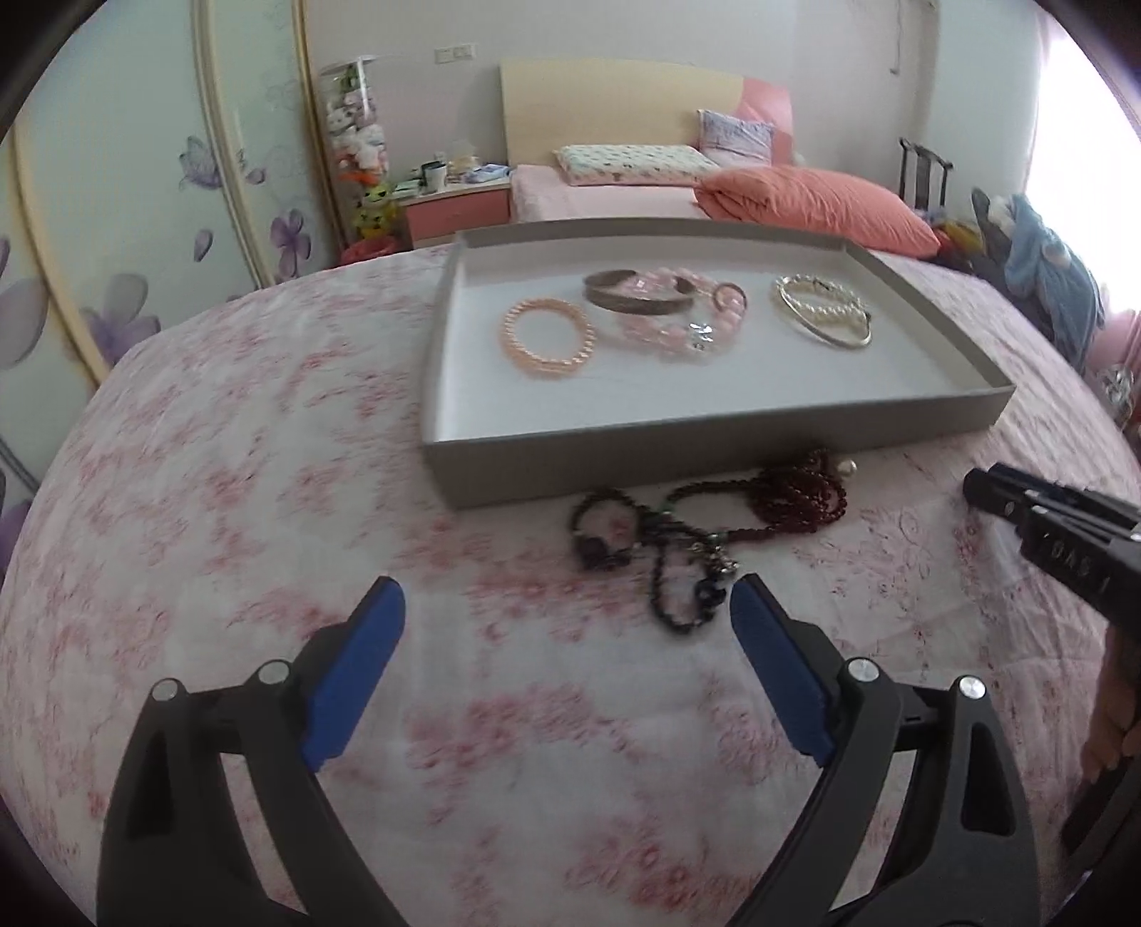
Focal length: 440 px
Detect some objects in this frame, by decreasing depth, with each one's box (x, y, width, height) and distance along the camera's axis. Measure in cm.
1. pink nightstand: [401, 178, 110, 70]; 157.9 cm
2. patterned pillow: [699, 110, 77, 58]; 156.7 cm
3. patterned pillow: [556, 145, 162, 41]; 142.4 cm
4. coral pink blanket: [695, 166, 244, 92]; 88.7 cm
5. silver bangle: [774, 275, 98, 74]; 25.3 cm
6. silver bangle: [583, 270, 114, 45]; 22.7 cm
7. pink pearl bracelet: [501, 298, 96, 78]; 21.8 cm

